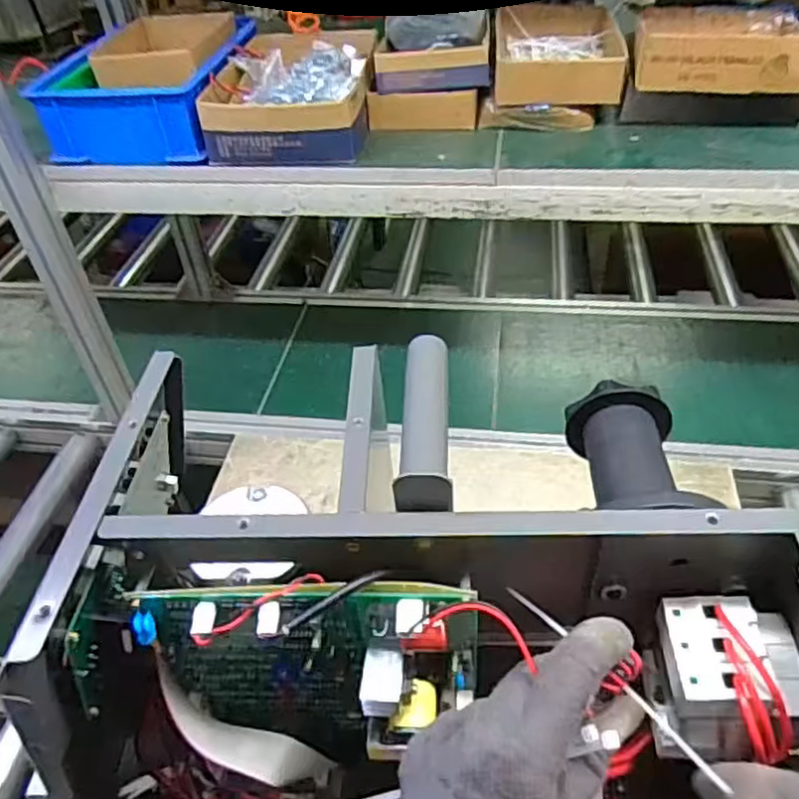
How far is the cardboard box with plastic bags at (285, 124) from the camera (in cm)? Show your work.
Opposite edges: (196, 101), (366, 101)
Actual size: about 21.4 cm
Apparent size = 366 - 196 = 170 px
Focal length: about 690 px
Distance = focal length * actual size / apparent size = 690 * 21.4 / 170 = 86.9 cm
